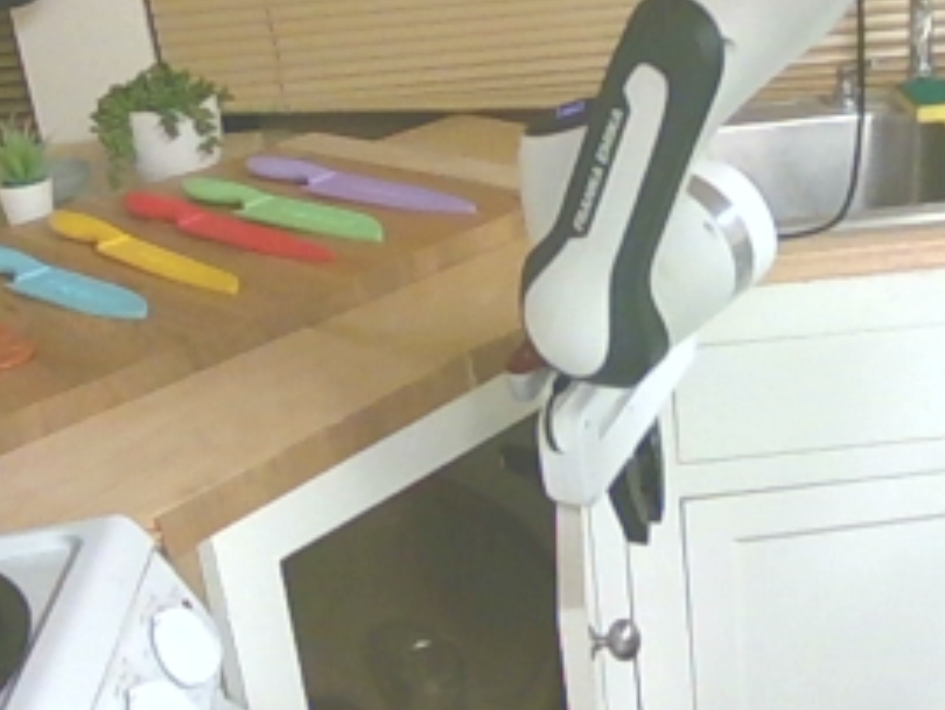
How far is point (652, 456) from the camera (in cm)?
105.5
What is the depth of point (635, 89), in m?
0.73
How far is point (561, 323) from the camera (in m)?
0.81
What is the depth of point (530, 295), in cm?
82.5
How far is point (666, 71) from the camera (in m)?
0.71
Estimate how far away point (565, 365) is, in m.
0.82
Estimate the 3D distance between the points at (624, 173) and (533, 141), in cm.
15.8
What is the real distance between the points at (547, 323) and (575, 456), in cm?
14.9
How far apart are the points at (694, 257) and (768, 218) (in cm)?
7.3
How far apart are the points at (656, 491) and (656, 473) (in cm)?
1.8
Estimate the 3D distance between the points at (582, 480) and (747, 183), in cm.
23.3
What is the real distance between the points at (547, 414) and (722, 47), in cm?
31.5
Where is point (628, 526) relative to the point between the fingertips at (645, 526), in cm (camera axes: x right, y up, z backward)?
-1.4, 0.4, 2.3
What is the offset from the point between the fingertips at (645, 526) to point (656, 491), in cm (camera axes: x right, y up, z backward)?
0.8, 2.8, 0.8
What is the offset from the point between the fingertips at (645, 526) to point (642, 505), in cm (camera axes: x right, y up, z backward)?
-0.3, 2.2, 3.6
